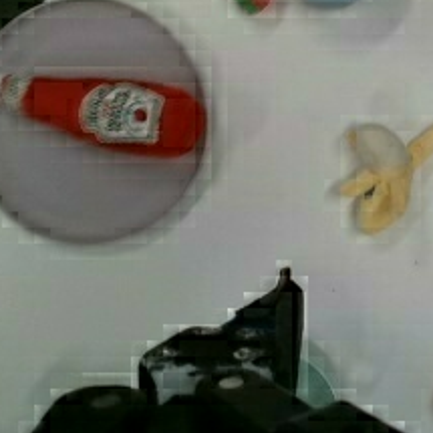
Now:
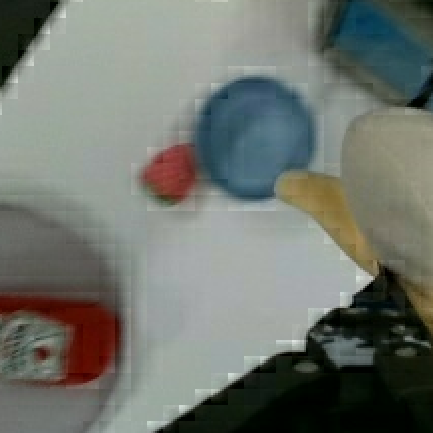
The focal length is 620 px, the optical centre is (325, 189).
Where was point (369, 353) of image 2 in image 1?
on the gripper
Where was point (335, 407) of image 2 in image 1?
on the gripper
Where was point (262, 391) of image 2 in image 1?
on the gripper
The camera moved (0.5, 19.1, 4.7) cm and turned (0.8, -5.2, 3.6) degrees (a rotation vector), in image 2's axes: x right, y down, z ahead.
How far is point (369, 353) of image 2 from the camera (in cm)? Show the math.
In image 1: it moves with the camera, so can't triangulate
Depth: about 11.5 cm
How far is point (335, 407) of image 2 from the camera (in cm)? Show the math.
In image 1: it moves with the camera, so can't triangulate
Depth: about 10.6 cm
